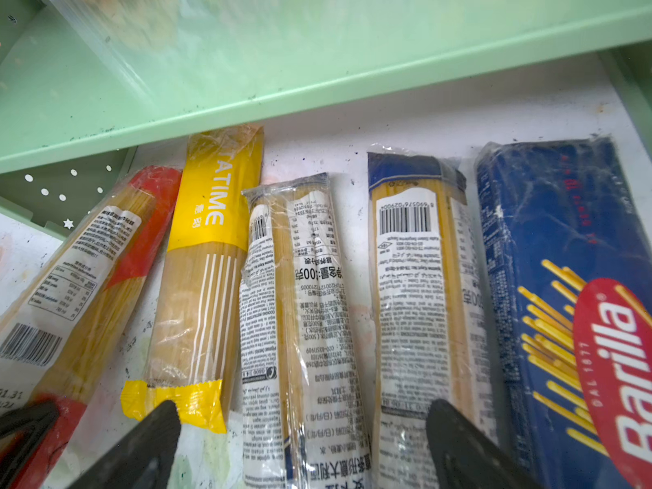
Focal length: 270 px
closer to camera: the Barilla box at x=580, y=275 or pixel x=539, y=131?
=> the Barilla box at x=580, y=275
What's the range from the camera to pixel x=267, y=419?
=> approximately 15.4cm
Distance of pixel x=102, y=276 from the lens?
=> approximately 20.7cm
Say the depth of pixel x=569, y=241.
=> approximately 15.6cm
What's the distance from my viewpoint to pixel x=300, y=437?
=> approximately 14.9cm
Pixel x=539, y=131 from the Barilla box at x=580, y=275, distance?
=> approximately 13.6cm
